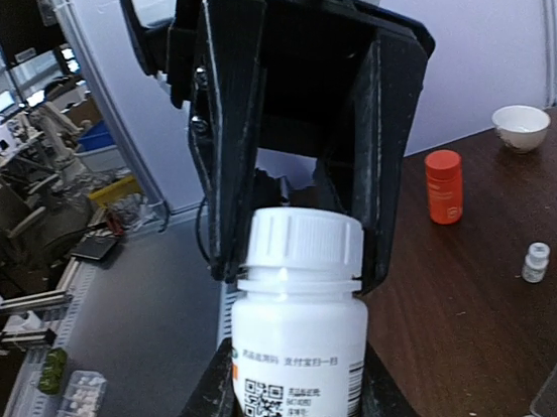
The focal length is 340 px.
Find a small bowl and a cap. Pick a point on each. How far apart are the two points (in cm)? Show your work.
Small bowl: pixel (520, 136), depth ~ 53.1 cm
Cap: pixel (307, 239), depth ~ 7.0 cm
Gap across the image ~ 41.6 cm
Depth gap = 53.1 - 7.0 = 46.1 cm
Total distance = sqrt(gap across the image**2 + depth gap**2) = sqrt(41.6**2 + 46.1**2) = 62.1 cm
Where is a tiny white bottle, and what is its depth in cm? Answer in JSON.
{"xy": [536, 264], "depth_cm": 34.0}
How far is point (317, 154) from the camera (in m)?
0.146
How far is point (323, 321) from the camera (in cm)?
6.3
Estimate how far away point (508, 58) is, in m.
0.664
